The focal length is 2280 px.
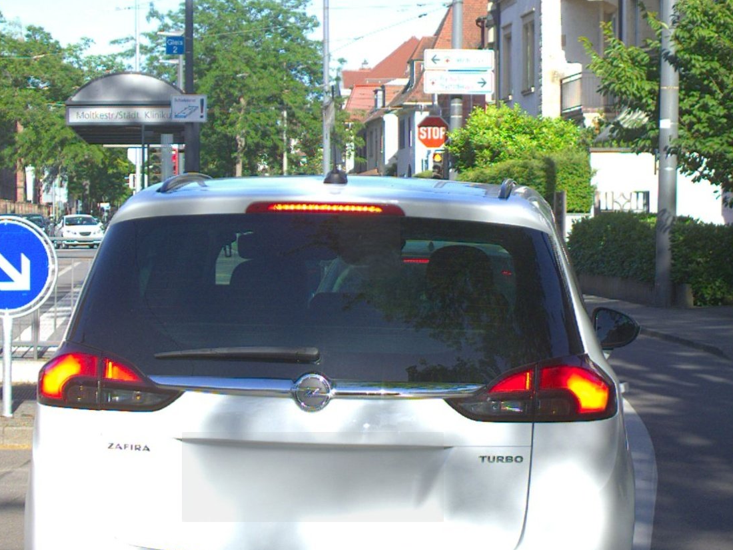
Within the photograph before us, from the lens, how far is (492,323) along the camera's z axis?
20.5 feet

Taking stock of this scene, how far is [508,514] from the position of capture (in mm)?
6259

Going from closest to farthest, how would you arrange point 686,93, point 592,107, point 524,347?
point 524,347 < point 686,93 < point 592,107

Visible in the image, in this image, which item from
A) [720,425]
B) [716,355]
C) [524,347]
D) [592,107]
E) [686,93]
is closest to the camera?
[524,347]

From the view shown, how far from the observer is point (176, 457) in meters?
6.29

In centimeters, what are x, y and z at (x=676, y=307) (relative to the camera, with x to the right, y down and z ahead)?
(467, 48, 3460)

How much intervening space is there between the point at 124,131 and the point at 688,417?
61.5 ft

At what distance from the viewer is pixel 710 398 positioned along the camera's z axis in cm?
1957

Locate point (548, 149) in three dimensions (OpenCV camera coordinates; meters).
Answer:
(4.54, -3.11, 57.02)

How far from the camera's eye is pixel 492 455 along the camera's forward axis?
6.22m

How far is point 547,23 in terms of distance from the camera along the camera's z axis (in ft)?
230

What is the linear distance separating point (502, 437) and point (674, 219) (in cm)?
3143

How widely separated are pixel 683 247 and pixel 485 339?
94.4ft

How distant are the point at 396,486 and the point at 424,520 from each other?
0.69ft

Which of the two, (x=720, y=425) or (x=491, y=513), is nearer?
(x=491, y=513)

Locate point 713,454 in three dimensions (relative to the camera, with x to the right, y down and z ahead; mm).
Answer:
(2252, 1157, 14937)

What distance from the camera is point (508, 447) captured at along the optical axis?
20.5 ft

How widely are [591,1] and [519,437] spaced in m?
61.6

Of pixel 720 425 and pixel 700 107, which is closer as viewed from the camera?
pixel 720 425

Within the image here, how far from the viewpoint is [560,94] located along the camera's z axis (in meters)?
67.5

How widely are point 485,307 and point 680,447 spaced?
9372 millimetres

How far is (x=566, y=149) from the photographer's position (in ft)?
159
